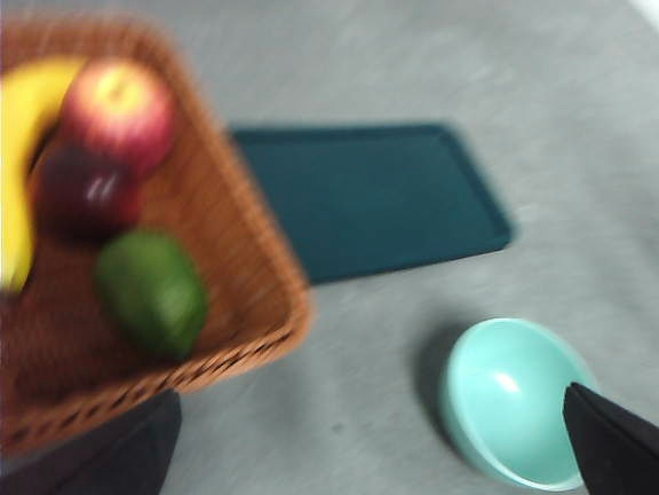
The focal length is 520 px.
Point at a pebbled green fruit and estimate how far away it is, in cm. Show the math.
Position in the image: (151, 289)
Endpoints: (113, 239), (194, 340)
Apparent size = √((194 - 113)² + (340 - 239)²) = 129 px
Physical size ≈ 7.5 cm
Depth = focal length × physical size / apparent size = 520 × 7.5 / 129 = 30.2 cm
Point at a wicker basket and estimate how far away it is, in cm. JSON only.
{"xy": [72, 372], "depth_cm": 31.2}
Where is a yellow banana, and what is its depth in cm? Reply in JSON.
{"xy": [34, 86], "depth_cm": 36.3}
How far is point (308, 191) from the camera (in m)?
0.456
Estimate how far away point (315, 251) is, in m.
0.424
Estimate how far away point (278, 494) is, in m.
0.322
